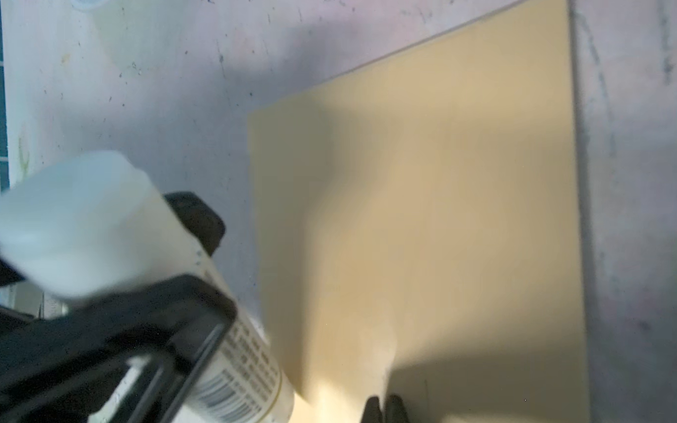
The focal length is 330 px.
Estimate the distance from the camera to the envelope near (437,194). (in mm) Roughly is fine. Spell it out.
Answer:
Eighty-four millimetres
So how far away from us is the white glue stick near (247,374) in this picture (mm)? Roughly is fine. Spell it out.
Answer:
Ninety-four millimetres
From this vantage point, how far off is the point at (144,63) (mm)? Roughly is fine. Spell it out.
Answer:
Two hundred four millimetres
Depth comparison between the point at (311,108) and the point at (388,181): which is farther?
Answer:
The point at (311,108)
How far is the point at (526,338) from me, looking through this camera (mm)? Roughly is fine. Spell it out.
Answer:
Seventy millimetres
